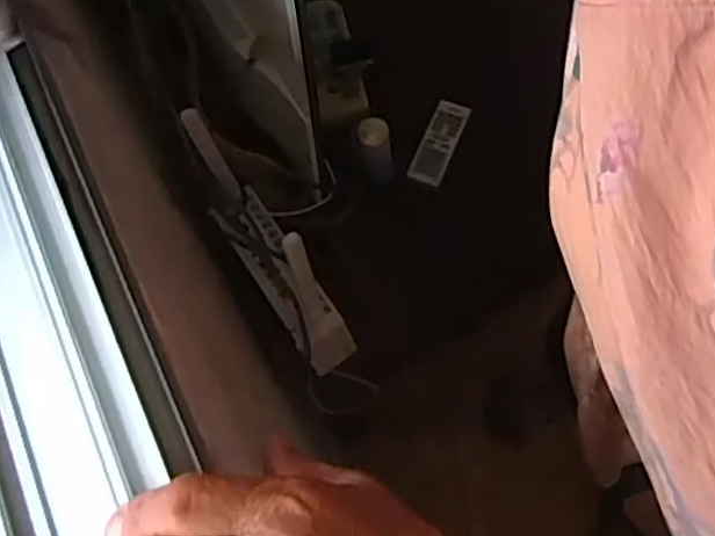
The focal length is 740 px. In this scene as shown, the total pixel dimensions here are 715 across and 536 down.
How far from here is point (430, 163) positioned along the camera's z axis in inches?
36.99

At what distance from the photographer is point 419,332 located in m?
1.106

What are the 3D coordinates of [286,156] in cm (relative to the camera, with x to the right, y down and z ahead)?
(-8.3, -14.0, 90.4)

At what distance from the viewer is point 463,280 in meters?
1.076

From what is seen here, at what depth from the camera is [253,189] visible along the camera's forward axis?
0.833 m

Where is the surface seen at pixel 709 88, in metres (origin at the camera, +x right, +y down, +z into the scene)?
(0.112, -0.056, 0.217)

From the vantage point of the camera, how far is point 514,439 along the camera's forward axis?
125.8 centimetres

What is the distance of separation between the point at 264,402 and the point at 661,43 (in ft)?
1.806

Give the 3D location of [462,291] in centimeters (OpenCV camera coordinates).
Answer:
(15.8, 2.9, 109.1)

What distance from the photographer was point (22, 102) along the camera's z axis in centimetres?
40.1

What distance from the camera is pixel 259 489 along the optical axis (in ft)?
0.993

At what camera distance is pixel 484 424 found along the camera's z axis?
1.263 metres

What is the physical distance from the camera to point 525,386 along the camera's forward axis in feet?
4.094
